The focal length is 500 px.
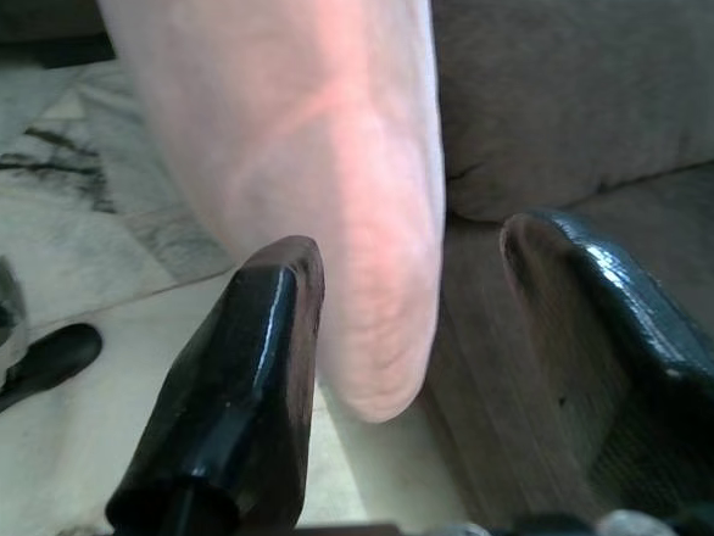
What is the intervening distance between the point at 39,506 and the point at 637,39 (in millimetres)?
769

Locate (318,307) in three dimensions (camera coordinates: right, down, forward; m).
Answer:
(-0.007, 0.007, 0.093)

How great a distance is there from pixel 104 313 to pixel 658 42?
0.718 meters

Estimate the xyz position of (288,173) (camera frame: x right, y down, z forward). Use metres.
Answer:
(-0.025, -0.035, 0.182)

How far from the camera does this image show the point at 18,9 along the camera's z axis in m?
0.767

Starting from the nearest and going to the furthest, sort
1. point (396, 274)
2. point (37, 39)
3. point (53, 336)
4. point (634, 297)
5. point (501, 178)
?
point (634, 297) < point (396, 274) < point (501, 178) < point (53, 336) < point (37, 39)

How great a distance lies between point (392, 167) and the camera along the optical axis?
181 mm

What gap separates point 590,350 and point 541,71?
32.6cm

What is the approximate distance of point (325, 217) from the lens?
0.580 ft

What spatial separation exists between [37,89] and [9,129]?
0.084m

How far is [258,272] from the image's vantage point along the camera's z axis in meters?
0.075

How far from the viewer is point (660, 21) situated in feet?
1.223

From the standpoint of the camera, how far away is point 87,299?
2.298 feet

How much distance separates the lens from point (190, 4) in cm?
17.5

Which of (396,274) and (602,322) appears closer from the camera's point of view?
(602,322)

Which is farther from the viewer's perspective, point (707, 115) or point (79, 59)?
point (79, 59)

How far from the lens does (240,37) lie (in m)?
0.173

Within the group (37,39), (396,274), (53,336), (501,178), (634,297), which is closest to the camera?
(634,297)

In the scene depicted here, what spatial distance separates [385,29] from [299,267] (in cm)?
13.3

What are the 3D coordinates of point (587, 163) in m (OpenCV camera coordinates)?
(0.177, -0.080, 0.369)

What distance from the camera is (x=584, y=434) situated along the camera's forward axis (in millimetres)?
71

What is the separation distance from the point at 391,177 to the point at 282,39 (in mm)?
61

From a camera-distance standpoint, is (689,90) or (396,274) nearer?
(396,274)
